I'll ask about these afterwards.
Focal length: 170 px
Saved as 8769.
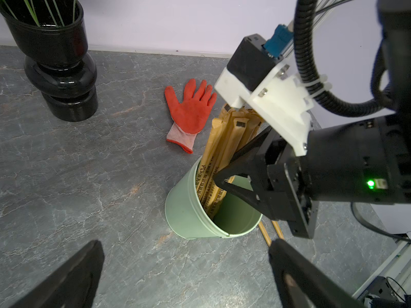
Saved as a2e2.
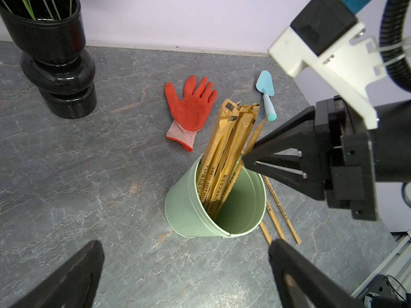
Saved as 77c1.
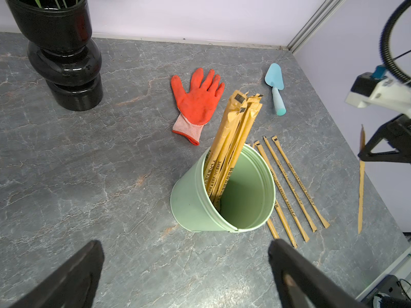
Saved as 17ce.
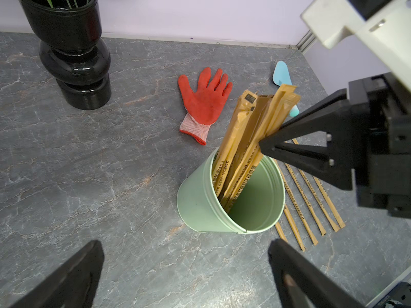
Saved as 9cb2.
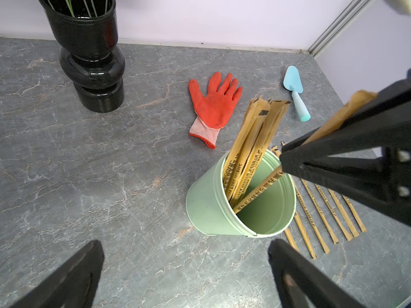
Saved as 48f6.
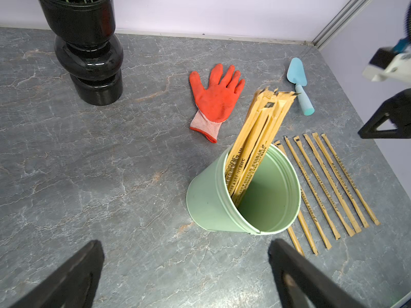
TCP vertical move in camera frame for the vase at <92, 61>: up
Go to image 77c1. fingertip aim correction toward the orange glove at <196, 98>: 4cm right, 0cm up
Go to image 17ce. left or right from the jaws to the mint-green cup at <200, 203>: right
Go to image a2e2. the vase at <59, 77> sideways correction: 19cm left
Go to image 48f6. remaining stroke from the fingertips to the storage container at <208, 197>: 11cm
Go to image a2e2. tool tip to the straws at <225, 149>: 13cm
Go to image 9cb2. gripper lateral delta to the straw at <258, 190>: 8cm right
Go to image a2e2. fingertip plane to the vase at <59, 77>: 23cm
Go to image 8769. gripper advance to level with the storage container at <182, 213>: 12cm
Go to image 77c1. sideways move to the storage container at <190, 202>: 1cm right
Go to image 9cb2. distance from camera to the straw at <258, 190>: 18cm
